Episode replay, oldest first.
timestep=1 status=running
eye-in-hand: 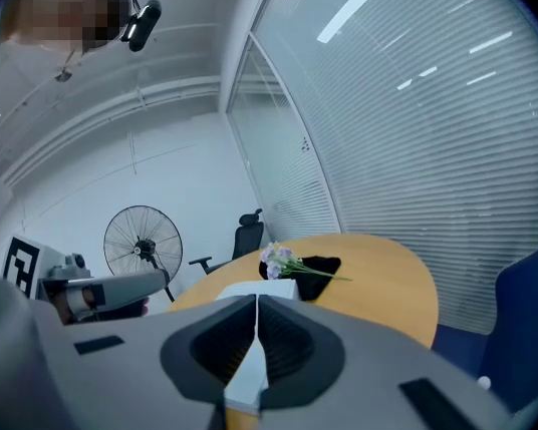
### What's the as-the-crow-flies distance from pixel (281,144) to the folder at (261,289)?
1.00 m.

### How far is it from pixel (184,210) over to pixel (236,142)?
1.08 m.

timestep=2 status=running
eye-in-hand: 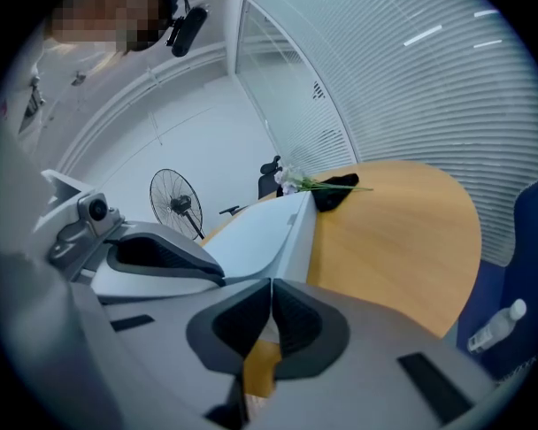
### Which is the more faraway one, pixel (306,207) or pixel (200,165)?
Pixel (200,165).

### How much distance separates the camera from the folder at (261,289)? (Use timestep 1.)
0.41 m.

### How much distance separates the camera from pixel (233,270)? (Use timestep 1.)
0.81 m.

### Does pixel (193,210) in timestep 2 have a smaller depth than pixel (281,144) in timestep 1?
No.

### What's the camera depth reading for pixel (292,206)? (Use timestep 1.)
1.23 m.

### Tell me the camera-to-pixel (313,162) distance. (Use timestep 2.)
1.07 m.

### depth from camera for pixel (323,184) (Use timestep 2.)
0.40 m.

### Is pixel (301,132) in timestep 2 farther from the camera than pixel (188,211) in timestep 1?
No.

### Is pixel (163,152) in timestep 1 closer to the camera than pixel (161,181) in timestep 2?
No.

